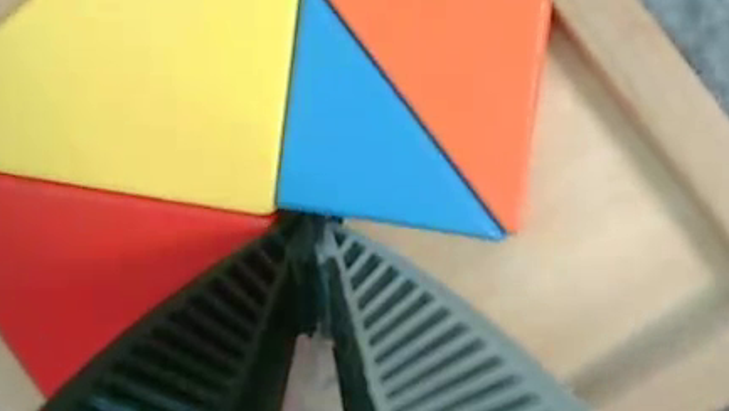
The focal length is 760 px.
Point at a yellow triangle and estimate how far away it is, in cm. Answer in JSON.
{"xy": [138, 78], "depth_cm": 12.0}
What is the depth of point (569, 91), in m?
0.12
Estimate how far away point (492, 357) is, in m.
0.09
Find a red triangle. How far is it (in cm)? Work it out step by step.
Pixel: (63, 265)
Opposite edges: (42, 392), (74, 187)
Apparent span = √((74 - 42)² + (392 - 187)²) = 207 px
Actual span ≈ 3.5 cm
Depth = focal length × actual span / apparent span = 760 × 3.5 / 207 = 12.9 cm
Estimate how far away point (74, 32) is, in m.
0.12
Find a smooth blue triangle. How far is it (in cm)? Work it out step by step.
Pixel: (362, 159)
Opposite edges: (279, 205), (407, 106)
Apparent span = √((407 - 279)² + (205 - 106)²) = 162 px
Actual span ≈ 2.5 cm
Depth = focal length × actual span / apparent span = 760 × 2.5 / 162 = 11.7 cm
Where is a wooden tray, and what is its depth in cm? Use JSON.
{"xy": [665, 280], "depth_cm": 11.7}
